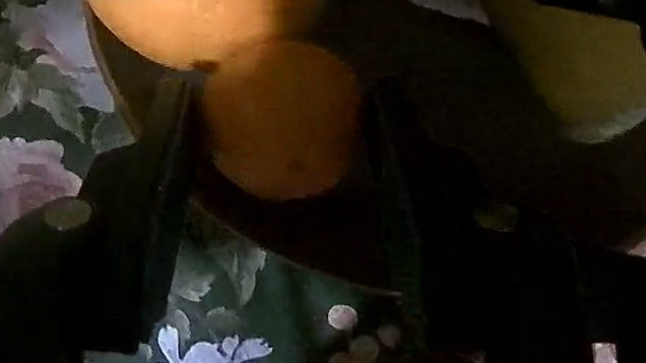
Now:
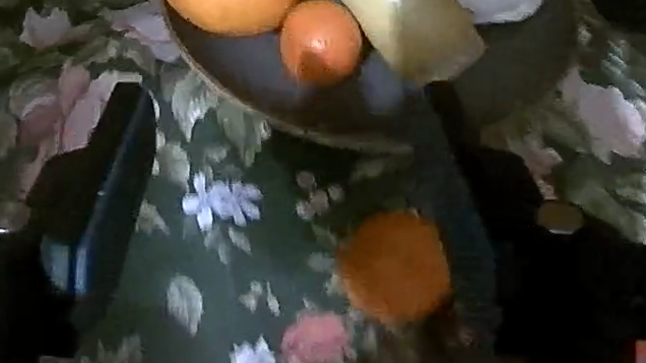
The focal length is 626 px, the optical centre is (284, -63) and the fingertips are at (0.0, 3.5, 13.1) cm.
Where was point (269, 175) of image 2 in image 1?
[279, 311]
